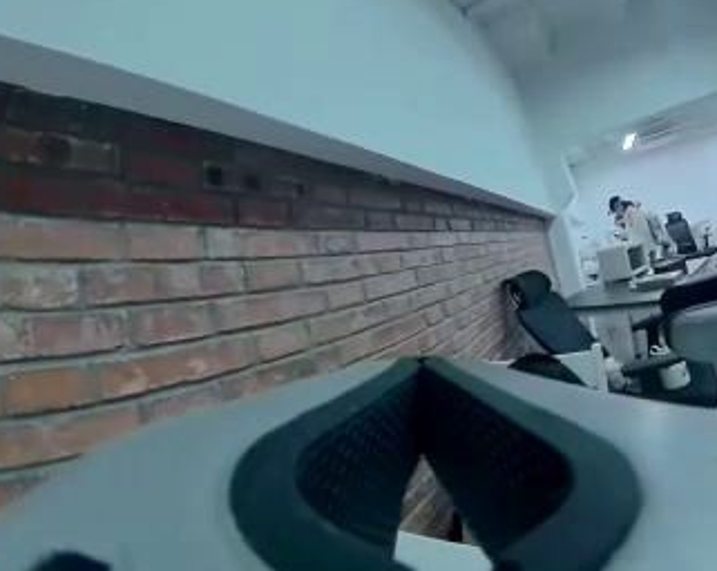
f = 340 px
Hey, which is nearer the camera, the spot at x=541, y=94 or the spot at x=499, y=126? Answer: The spot at x=499, y=126
depth of the spot at x=577, y=253
A rough figure will do. Answer: 9 ft
Now find how far the spot at x=543, y=41 is from the spot at x=376, y=134. A rough figure will do. Answer: 10 ft
If I'm looking through this camera, how far away is the spot at x=376, y=134? A rough figure will do. Answer: 2 ft
Which is at less depth: the spot at x=217, y=36 or the spot at x=546, y=18? Answer: The spot at x=217, y=36
depth from camera for the spot at x=543, y=41
A rough figure will do. Answer: 7 ft
